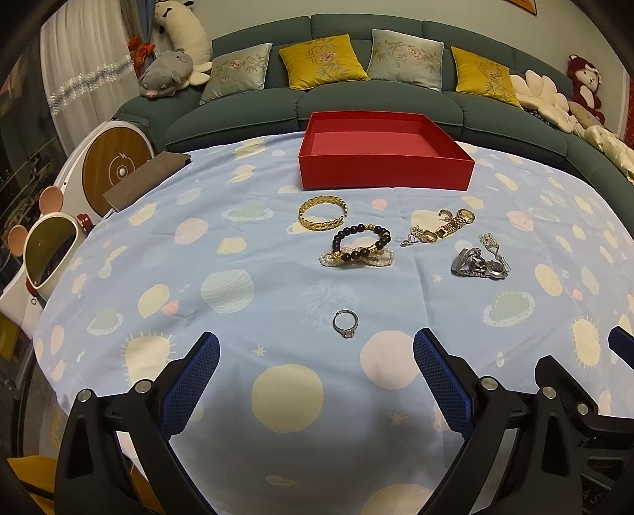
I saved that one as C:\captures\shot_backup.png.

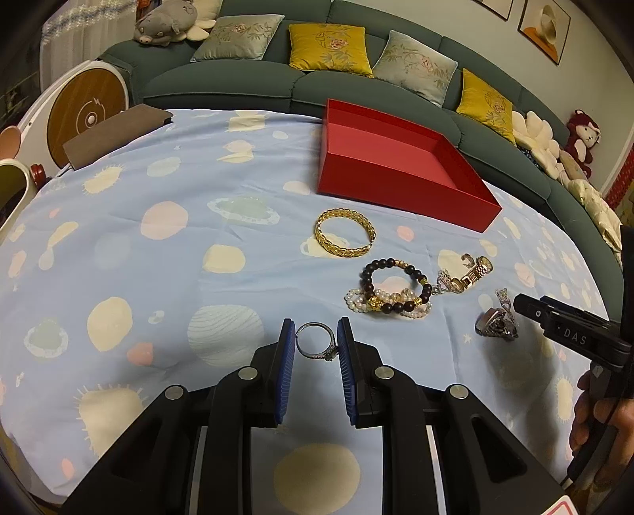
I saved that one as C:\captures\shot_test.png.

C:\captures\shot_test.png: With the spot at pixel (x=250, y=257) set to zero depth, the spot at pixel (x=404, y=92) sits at 67.5 centimeters.
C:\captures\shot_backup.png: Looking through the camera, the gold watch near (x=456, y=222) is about 25.2 centimeters away.
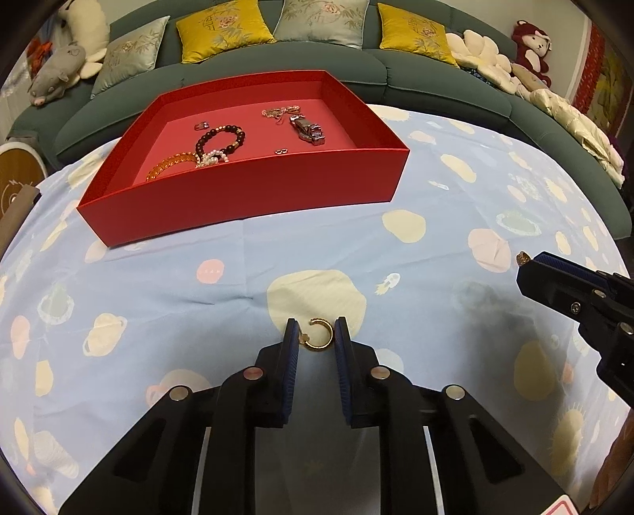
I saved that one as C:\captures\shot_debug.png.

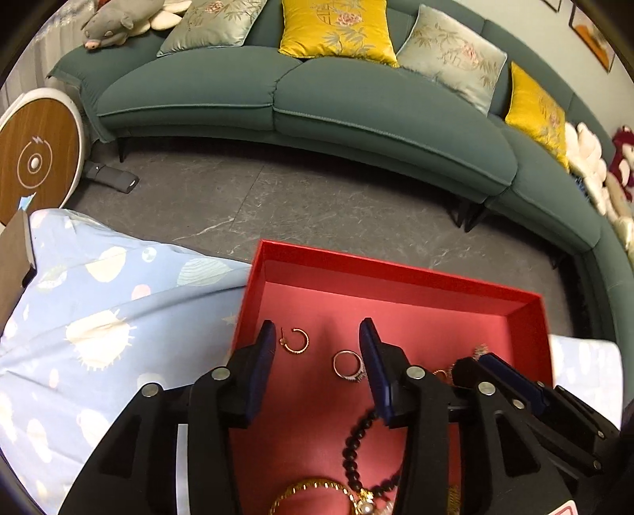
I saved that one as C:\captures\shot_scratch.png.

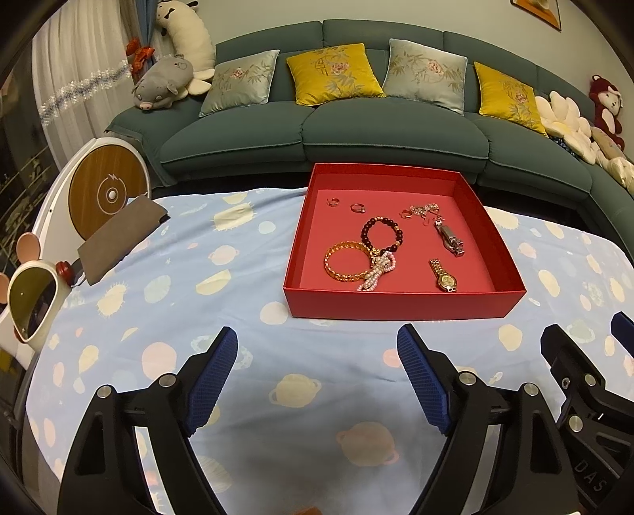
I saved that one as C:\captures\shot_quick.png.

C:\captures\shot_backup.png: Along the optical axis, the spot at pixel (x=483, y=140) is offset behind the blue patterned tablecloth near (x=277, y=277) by 55.0 centimeters.
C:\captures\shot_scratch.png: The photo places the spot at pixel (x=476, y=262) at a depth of 74.6 centimeters.
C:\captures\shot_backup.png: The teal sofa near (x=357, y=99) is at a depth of 81.8 centimeters.
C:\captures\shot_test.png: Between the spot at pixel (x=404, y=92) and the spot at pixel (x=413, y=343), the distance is 114.0 centimeters.
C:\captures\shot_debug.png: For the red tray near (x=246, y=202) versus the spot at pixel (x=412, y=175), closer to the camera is the red tray near (x=246, y=202).
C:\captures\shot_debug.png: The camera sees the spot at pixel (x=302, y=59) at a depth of 59.8 centimeters.
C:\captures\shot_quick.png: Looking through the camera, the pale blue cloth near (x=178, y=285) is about 27.9 centimeters away.
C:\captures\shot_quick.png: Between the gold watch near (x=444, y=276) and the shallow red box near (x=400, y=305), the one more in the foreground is the shallow red box.
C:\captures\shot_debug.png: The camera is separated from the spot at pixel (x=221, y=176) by 13.0 centimeters.
